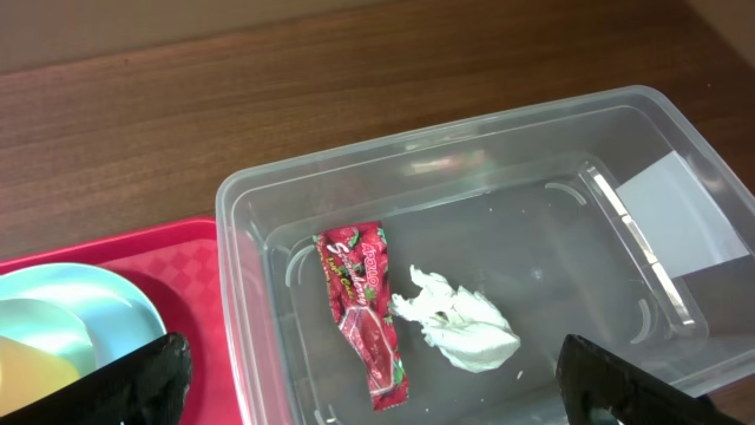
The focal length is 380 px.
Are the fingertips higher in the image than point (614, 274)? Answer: No.
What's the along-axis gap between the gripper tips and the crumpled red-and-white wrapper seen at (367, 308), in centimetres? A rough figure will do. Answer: I'd say 15 cm.
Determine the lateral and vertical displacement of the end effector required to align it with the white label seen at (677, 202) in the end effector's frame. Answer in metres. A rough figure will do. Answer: The sideways and vertical offset from the gripper's axis to the white label seen at (677, 202) is 0.22 m to the right and 0.04 m down.
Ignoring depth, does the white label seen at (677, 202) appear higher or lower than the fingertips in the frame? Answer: In the frame, the white label seen at (677, 202) appears higher than the fingertips.
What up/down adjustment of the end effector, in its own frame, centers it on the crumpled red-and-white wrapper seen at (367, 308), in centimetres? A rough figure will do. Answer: Move 11 cm down.
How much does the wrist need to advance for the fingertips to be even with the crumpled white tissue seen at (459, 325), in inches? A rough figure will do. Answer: 5 in in the pointing direction.
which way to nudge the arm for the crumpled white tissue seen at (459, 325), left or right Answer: Looks like right.
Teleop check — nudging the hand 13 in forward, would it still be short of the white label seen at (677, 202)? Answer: No
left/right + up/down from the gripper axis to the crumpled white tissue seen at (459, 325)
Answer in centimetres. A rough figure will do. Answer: It's 6 cm to the right and 11 cm down in the gripper's frame.
